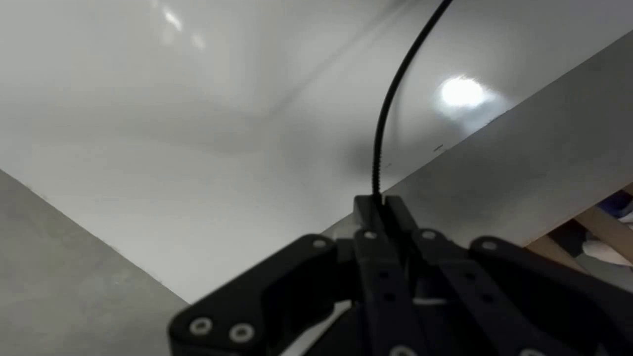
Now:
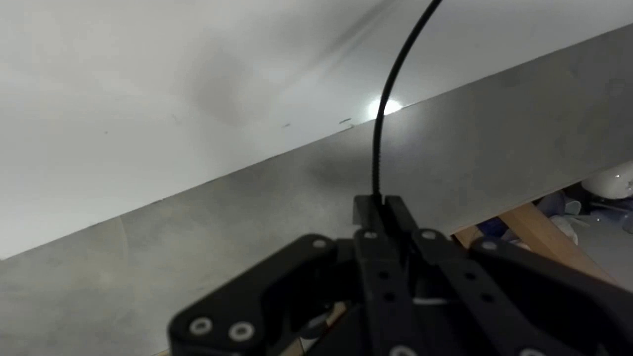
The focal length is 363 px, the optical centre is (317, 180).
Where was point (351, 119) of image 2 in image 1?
[443, 145]
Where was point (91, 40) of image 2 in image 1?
[241, 145]
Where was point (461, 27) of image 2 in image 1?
[530, 40]
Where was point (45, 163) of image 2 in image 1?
[221, 237]
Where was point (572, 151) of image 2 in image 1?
out of view
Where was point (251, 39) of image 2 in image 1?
[350, 109]
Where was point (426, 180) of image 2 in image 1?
[526, 178]
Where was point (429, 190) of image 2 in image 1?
[531, 186]
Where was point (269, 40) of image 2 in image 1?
[363, 105]
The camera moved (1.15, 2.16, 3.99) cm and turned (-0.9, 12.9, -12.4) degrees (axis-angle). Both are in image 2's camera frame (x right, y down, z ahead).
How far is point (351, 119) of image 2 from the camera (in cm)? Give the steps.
Match in image 1: (443, 145)
Lens distortion: small
Without the rotation = (443, 145) rotated by (0.9, -12.9, 12.4) degrees = (362, 159)
Disparity in y = 159 - 119 = 40 px
Pixels from centre = 159 - 180 = -21 px
Depth = (focal length · move down - pixels from centre · move ahead) / disparity = (363 · 2.16 - (-21) · 3.99) / 40 = (784.08 - (-83.79)) / 40 = 867.87 / 40 = 21.7 cm
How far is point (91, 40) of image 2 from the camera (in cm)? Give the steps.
Match in image 1: (241, 145)
Lens distortion: small
Without the rotation = (241, 145) rotated by (0.9, -12.9, 12.4) degrees = (161, 110)
Disparity in x = 161 - 91 = 70 px
Pixels from centre = 161 - 317 = -156 px
Depth = (focal length · move right - pixels from centre · move ahead) / disparity = (363 · 1.15 - (-156) · 3.99) / 70 = (417.45 - (-622.44)) / 70 = 1039.89 / 70 = 14.9 cm
